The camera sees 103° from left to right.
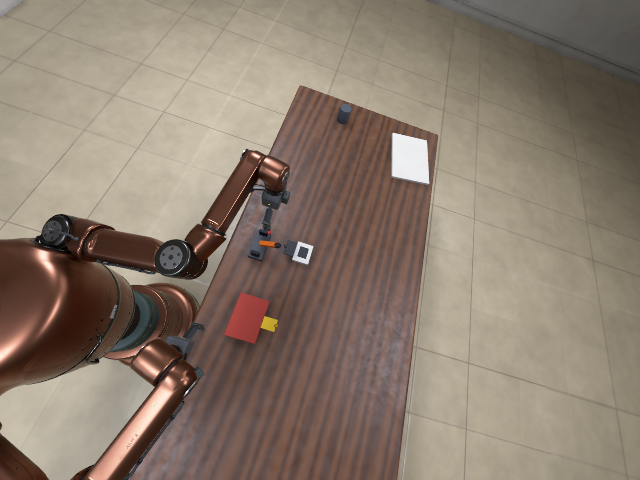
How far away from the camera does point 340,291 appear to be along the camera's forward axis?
1.25 metres

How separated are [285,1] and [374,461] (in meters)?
4.55

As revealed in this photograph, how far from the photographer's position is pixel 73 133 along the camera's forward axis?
2136 mm

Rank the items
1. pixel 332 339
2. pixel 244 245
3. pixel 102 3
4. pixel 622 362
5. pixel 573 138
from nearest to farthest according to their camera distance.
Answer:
pixel 332 339
pixel 244 245
pixel 622 362
pixel 102 3
pixel 573 138

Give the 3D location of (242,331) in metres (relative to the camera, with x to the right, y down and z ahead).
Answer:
(-0.320, 0.378, 1.054)

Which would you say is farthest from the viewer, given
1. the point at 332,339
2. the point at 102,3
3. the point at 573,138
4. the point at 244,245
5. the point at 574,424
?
the point at 573,138

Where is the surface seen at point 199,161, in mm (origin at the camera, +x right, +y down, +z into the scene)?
(-1061, -691, 2249)

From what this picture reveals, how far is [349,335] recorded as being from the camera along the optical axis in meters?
1.18

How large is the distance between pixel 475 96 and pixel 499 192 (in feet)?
4.61

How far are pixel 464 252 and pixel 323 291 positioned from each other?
70.19 inches

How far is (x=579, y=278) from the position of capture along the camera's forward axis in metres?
2.53

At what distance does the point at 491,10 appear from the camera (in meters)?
3.78

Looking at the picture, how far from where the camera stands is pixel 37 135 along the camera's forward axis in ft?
6.81

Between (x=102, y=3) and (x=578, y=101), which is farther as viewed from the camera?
(x=578, y=101)

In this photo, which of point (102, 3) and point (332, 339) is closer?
point (332, 339)

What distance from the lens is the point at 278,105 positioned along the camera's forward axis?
8.623 feet

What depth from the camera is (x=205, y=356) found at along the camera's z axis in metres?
1.05

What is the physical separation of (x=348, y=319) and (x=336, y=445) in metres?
0.49

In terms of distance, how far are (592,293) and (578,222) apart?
2.594 feet

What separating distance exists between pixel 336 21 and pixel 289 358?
13.083ft

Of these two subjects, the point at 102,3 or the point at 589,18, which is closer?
the point at 102,3

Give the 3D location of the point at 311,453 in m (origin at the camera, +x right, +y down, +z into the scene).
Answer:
(-0.033, 0.836, 1.000)

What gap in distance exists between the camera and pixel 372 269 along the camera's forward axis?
4.312 ft
